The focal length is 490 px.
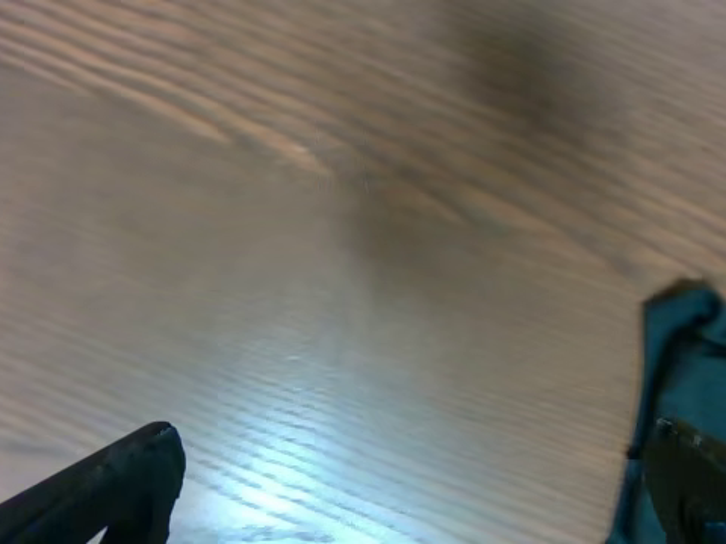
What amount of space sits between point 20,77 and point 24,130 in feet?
0.096

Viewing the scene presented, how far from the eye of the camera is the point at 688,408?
0.254 metres

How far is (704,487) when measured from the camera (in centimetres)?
7.2

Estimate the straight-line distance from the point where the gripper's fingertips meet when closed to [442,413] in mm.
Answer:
175

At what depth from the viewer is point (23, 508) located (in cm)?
6.6

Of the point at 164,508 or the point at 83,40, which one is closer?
the point at 164,508

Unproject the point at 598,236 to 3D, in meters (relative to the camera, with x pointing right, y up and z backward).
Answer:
(0.133, 0.020, -0.265)

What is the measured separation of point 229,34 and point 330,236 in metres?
0.127

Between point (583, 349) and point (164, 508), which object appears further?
point (583, 349)

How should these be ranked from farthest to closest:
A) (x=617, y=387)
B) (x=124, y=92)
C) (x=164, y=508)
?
(x=124, y=92), (x=617, y=387), (x=164, y=508)

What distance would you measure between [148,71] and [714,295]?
13.43 inches

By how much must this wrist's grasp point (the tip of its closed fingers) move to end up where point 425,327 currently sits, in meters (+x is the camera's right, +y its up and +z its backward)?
(0.025, 0.004, -0.170)

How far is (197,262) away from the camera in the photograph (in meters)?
0.272

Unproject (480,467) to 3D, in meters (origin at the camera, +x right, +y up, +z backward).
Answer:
(0.063, -0.106, -0.259)

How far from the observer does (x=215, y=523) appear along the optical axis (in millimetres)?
262

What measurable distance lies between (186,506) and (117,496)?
0.210 m

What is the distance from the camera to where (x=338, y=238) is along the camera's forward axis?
270 millimetres

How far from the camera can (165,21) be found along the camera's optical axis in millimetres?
282

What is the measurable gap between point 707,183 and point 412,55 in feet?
0.613

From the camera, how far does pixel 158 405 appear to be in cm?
26.7

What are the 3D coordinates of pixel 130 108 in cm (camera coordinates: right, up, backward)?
(-12.4, 8.9, -27.9)

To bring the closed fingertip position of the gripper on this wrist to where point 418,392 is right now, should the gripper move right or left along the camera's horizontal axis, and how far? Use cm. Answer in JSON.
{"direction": "right", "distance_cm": 2.1}

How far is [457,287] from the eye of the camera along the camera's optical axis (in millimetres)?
266

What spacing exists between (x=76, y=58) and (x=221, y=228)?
12.2cm

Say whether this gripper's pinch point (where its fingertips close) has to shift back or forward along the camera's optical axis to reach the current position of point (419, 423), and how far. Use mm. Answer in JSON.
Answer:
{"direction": "forward", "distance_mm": 167}

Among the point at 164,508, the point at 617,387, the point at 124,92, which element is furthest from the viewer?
the point at 124,92

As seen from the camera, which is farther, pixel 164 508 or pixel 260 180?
pixel 260 180
